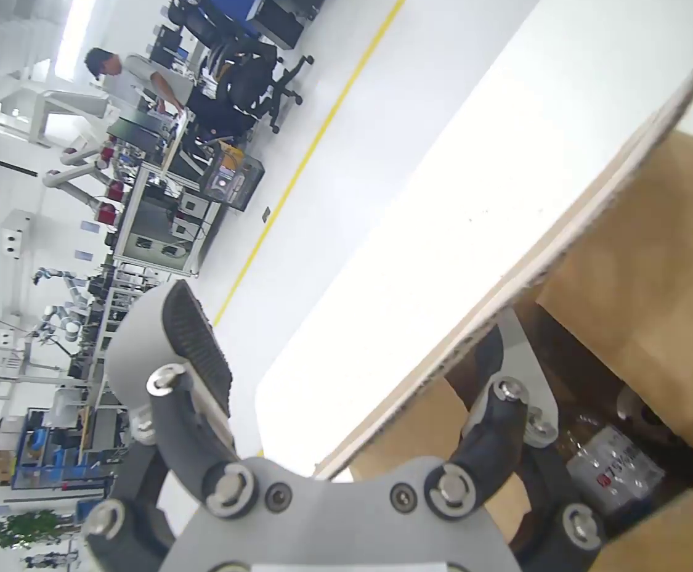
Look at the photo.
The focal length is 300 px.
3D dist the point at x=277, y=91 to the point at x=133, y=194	166 centimeters.
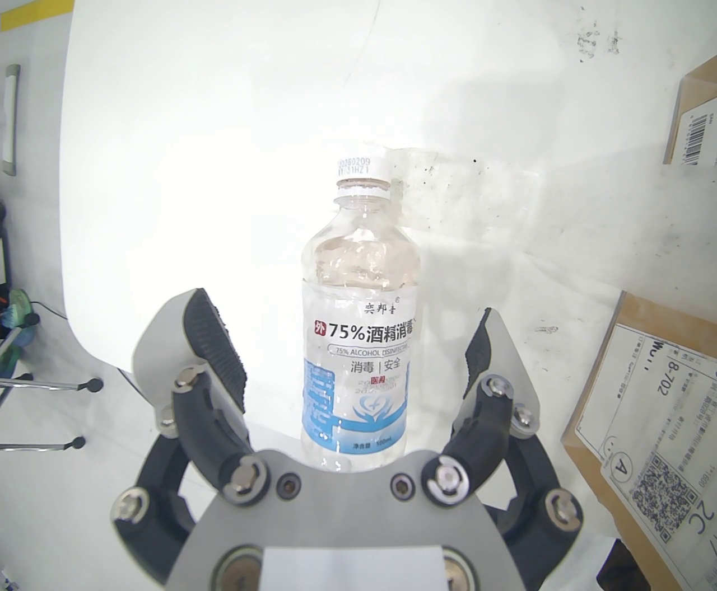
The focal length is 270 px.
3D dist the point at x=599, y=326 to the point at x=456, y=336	9 centimeters.
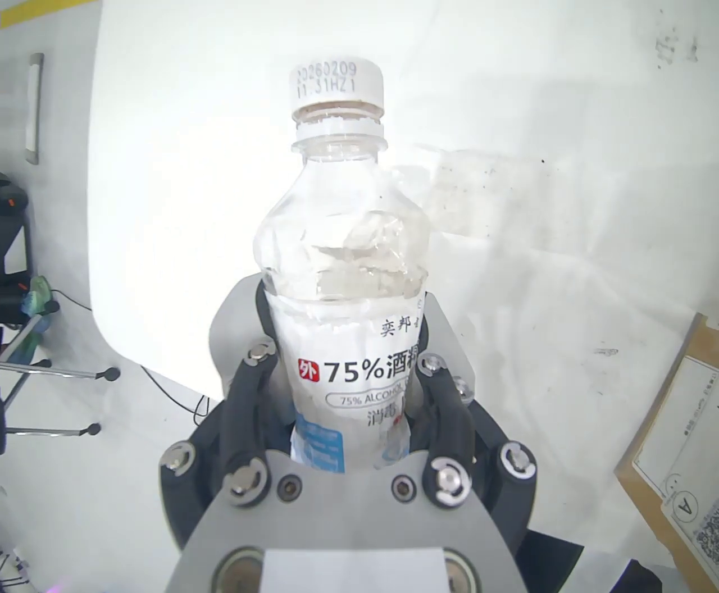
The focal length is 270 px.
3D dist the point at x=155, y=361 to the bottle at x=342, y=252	27 centimeters.
